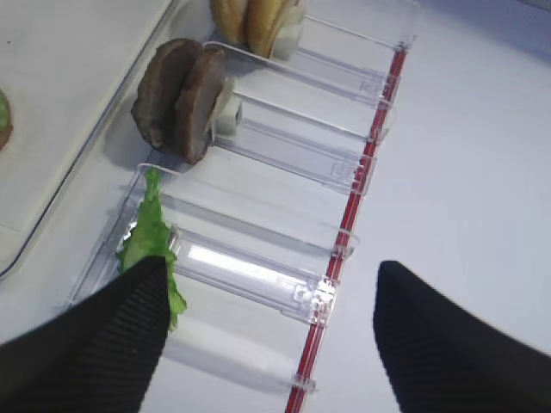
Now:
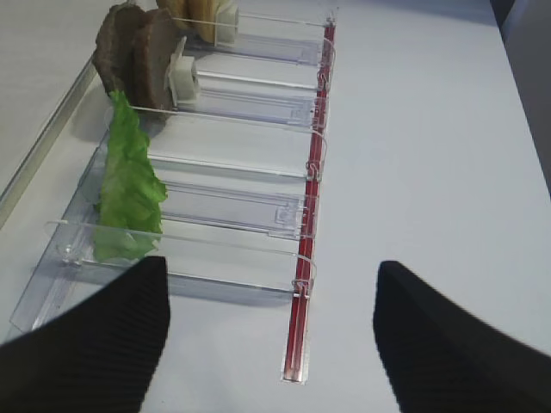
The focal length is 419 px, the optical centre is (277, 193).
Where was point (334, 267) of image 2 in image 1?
[337, 362]
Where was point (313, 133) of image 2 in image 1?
[351, 195]
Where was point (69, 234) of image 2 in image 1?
[92, 275]
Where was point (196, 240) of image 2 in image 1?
[211, 306]
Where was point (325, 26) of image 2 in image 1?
[395, 49]
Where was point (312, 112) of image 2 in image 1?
[354, 173]
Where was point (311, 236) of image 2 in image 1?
[323, 322]
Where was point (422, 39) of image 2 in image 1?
[500, 87]
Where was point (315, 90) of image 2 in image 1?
[364, 140]
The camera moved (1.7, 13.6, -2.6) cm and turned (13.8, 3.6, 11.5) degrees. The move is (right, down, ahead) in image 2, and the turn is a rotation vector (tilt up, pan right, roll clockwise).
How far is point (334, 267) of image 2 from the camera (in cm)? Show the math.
Match in image 1: (337, 362)
Lens distortion: small
Corrected for the turn = (337, 362) rotated by (-13.8, -3.6, -11.5) degrees = (364, 476)
Parallax in y = 476 - 267 = 209 px
Pixels from centre = 476 - 193 = 283 px
Depth = (focal length * move down - pixels from centre * move ahead) / parallax = (419 * 13.6 - 283 * (-2.6)) / 209 = (5698.4 - (-735.8)) / 209 = 6434.2 / 209 = 30.8 cm
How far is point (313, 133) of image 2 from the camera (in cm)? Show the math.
Match in image 1: (351, 195)
Lens distortion: small
Corrected for the turn = (351, 195) rotated by (-13.8, -3.6, -11.5) degrees = (335, 284)
Parallax in y = 284 - 133 = 151 px
Pixels from centre = 284 - 193 = 91 px
Depth = (focal length * move down - pixels from centre * move ahead) / parallax = (419 * 13.6 - 91 * (-2.6)) / 151 = (5698.4 - (-236.6)) / 151 = 5935 / 151 = 39.3 cm
